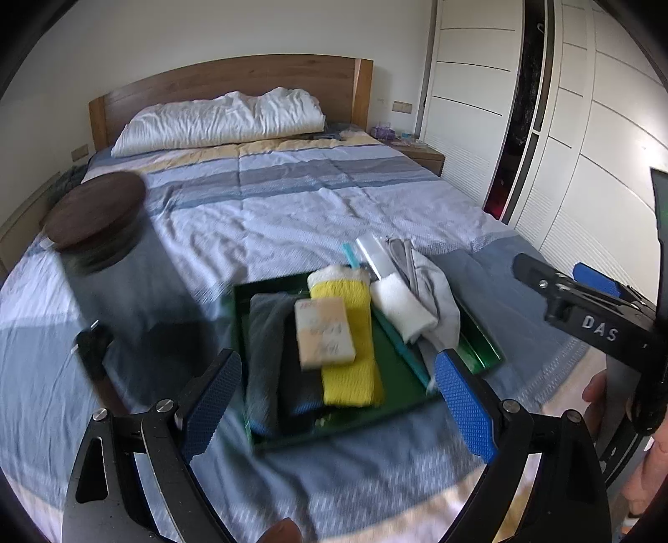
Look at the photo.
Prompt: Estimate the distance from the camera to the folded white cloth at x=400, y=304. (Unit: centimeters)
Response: 34.0

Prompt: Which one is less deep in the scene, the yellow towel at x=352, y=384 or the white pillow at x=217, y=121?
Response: yellow towel

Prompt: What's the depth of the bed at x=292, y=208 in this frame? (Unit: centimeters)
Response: 57.1

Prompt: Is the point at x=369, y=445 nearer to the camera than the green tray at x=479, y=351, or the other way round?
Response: point at x=369, y=445

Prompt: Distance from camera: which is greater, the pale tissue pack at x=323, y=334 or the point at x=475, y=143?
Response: point at x=475, y=143

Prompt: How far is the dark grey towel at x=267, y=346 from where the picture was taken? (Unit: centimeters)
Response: 25.8

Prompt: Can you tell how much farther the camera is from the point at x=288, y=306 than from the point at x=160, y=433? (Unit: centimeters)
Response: 23.4

